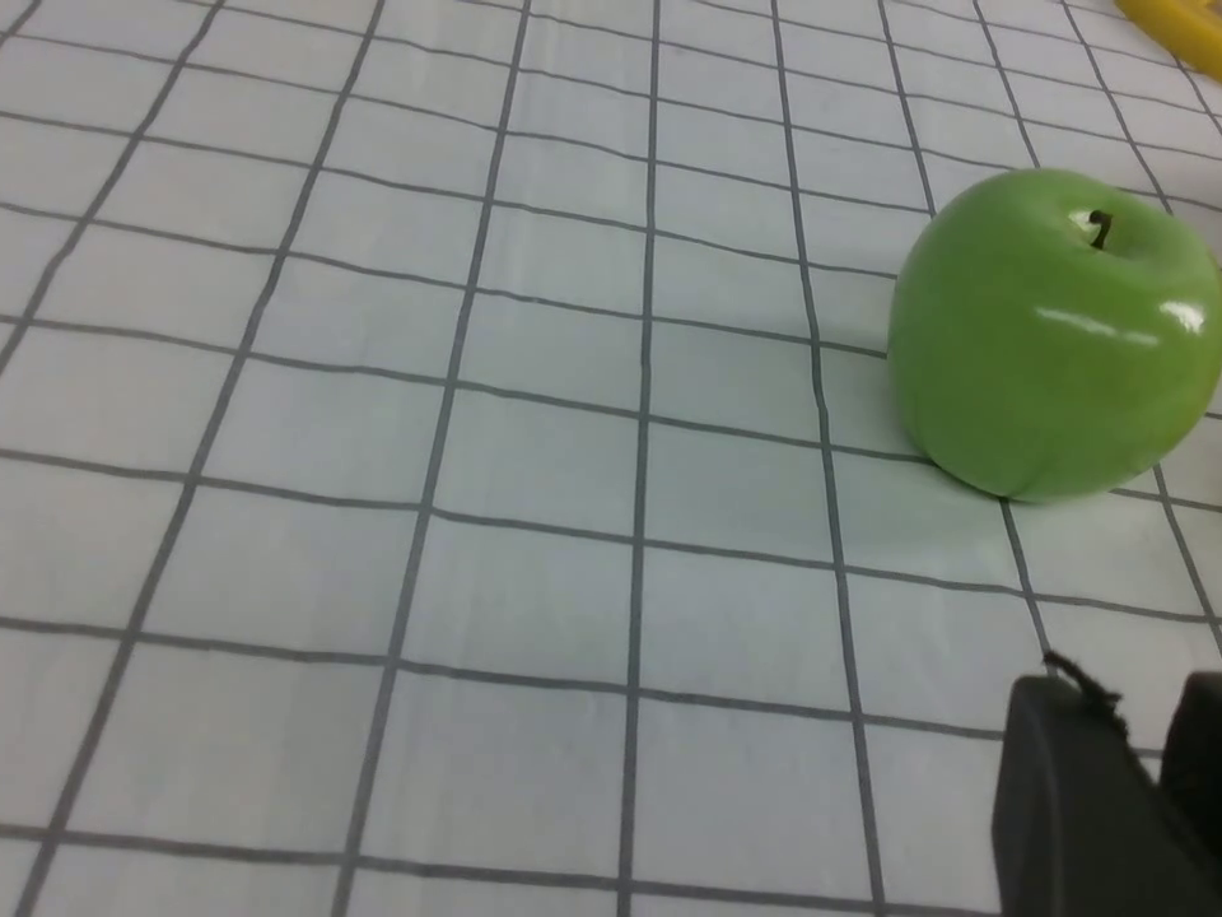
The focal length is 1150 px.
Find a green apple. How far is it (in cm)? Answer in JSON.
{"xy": [1059, 333], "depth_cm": 25.4}
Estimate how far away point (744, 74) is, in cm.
42.2
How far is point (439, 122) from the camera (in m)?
0.36
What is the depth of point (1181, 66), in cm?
51.5
